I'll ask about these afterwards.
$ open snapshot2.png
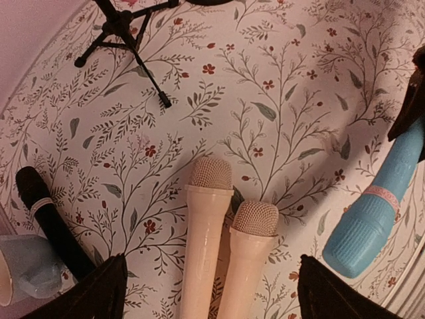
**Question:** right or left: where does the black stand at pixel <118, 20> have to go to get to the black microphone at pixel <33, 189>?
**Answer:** left

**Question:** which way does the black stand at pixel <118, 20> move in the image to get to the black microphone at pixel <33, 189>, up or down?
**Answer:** down

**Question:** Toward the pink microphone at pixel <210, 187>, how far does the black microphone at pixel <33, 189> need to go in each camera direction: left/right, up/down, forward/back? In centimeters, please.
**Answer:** right 24.1 centimetres / up 1.7 centimetres / back 3.6 centimetres

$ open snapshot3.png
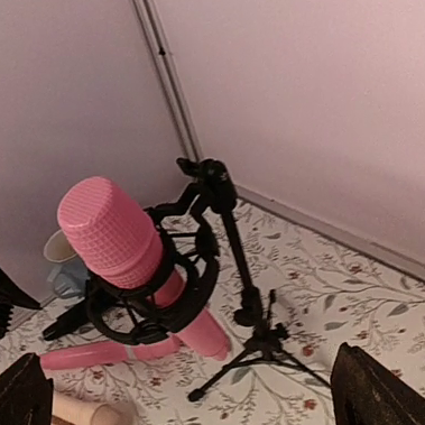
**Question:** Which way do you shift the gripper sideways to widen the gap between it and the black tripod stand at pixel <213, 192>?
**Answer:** left

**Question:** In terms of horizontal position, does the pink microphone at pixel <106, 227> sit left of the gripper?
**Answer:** yes

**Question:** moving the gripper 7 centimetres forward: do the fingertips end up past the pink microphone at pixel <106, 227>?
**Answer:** no

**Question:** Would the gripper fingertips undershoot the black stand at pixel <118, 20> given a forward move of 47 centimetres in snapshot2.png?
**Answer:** no

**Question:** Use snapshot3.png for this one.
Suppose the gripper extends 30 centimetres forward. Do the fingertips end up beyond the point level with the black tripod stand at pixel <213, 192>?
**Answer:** yes

